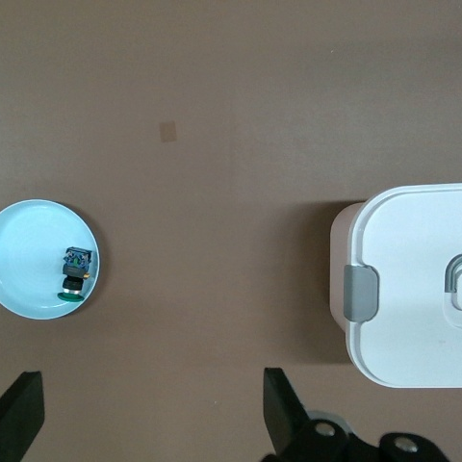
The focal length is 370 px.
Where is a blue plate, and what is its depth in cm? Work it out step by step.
Pixel: (27, 238)
Opposite edges: (13, 311), (65, 207)
Size in pixels = √((65 - 13)² + (311 - 207)²) = 116 px
Real size ≈ 18.1 cm
Distance = focal length · real size / size in pixels = 370 · 18.1 / 116 = 57.7 cm
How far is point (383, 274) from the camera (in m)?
0.416
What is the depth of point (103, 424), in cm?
61.0
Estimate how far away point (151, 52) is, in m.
0.545
